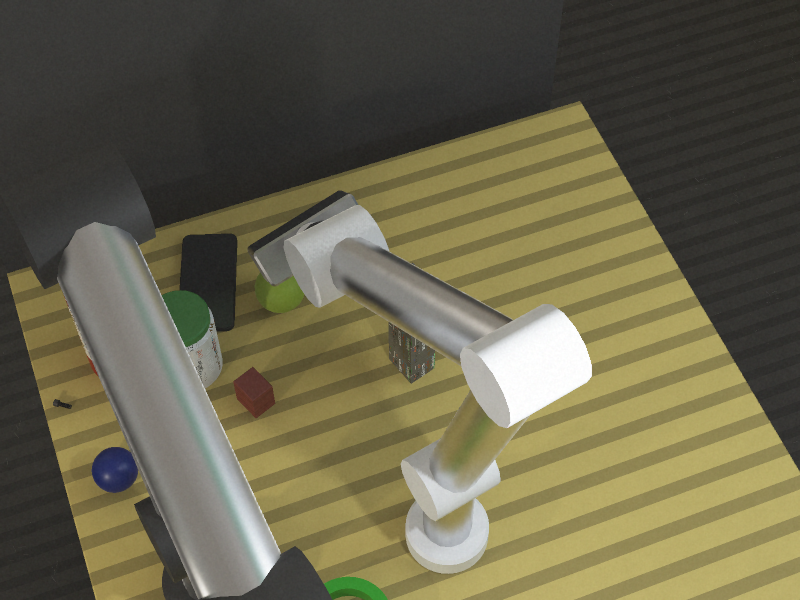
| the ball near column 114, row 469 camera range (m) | 1.7 |
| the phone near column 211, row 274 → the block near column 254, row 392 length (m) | 0.2 |
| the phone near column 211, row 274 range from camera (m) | 1.9 |
